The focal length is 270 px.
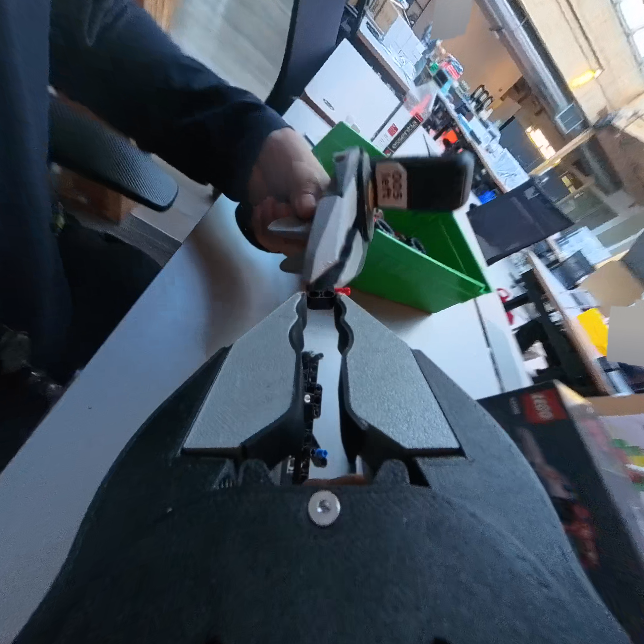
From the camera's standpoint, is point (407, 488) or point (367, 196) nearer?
point (407, 488)

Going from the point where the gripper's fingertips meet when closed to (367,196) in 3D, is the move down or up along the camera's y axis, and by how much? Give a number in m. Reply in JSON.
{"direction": "up", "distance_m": 0.093}

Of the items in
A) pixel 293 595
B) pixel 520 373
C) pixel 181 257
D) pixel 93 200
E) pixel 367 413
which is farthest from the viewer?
pixel 93 200

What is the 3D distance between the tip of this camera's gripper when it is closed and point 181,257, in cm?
16.8

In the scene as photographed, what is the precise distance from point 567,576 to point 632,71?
27.836 feet

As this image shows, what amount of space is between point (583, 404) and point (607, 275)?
2.081m

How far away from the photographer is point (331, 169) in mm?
420

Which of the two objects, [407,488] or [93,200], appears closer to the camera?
[407,488]

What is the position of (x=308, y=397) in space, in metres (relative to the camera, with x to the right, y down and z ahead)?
(-0.009, 0.052, 0.183)

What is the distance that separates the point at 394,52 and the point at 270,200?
3975 millimetres

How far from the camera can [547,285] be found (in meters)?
1.812

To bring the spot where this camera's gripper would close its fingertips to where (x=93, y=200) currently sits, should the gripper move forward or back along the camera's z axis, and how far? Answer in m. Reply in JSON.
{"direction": "forward", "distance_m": 0.780}

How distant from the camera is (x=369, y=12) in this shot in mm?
4205

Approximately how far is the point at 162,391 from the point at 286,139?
224 mm

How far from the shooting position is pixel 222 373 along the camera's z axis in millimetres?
84

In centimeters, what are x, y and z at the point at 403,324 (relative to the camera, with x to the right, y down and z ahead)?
(12.8, 0.4, 42.5)

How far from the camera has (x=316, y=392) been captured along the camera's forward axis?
0.189 metres

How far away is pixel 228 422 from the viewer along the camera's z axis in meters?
0.069

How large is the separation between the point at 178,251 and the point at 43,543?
0.210 meters

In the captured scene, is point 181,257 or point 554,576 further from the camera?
point 181,257

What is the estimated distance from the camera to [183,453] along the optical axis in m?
0.063

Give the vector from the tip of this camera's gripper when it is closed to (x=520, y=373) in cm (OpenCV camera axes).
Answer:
(46.6, 13.5, 48.2)

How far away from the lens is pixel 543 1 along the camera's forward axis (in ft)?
14.423

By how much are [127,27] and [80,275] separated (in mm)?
265

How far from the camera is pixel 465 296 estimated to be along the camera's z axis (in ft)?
1.447

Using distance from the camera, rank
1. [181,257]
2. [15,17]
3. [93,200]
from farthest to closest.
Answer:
[93,200] → [181,257] → [15,17]

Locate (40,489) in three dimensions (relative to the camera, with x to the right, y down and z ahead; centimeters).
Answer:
(-14.5, 8.6, 13.9)
